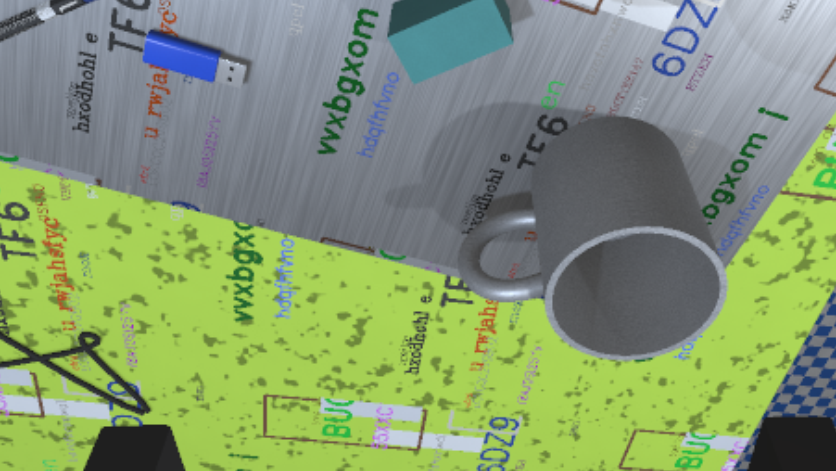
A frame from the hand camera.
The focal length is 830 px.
**To center the gripper on the USB stick, go left or right?**
left

**Am I closer to the block or to the mug?**
The closer one is the block.

**For the next grasp on the pencil, shift left or shift right?**
That's left.

